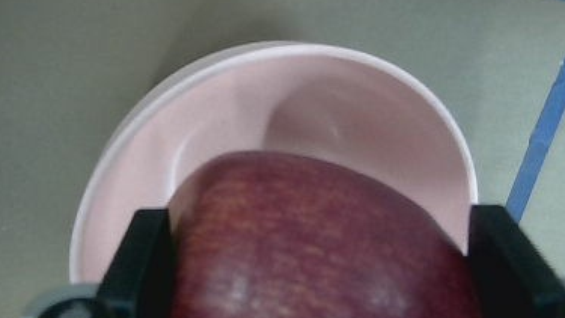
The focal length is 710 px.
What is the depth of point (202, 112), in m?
0.215
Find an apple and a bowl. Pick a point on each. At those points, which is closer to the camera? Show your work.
Apple: at (326, 317), depth ≈ 11.9 cm
Bowl: at (342, 106), depth ≈ 21.7 cm
Depths: 11.9 < 21.7
Closer: apple
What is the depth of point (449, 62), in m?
0.262
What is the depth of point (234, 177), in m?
0.144
